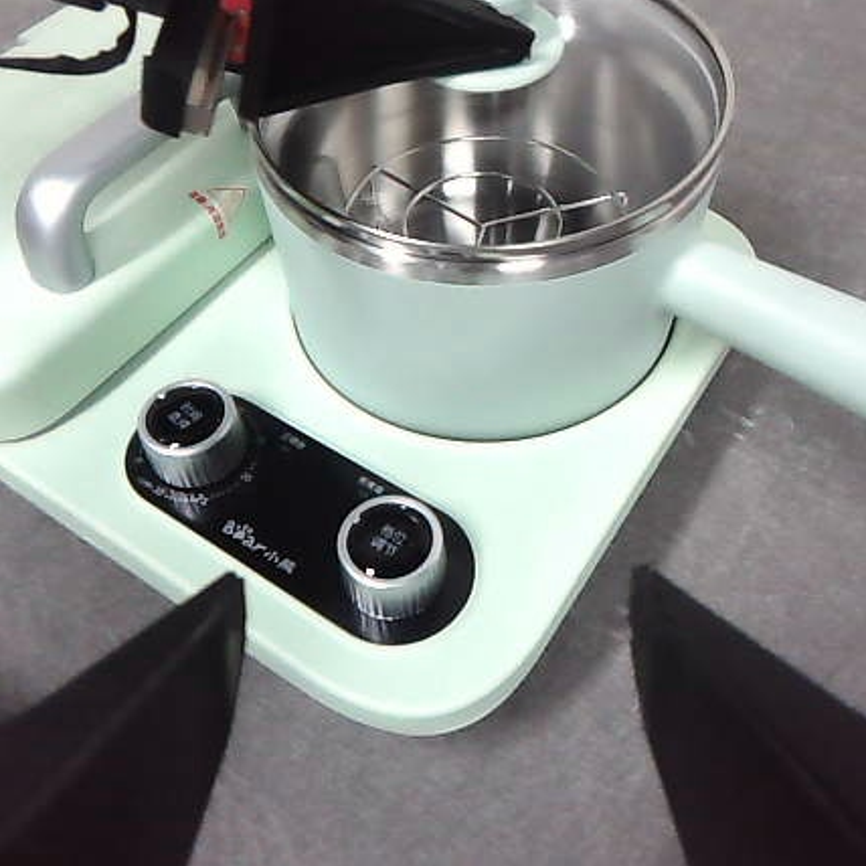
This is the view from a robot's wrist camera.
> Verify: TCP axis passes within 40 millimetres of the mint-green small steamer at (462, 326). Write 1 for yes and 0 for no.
1
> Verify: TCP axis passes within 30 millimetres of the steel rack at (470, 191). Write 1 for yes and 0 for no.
1
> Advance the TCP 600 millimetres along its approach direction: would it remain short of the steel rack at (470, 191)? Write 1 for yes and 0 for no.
0
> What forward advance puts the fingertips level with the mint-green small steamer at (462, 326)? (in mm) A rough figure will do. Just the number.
160
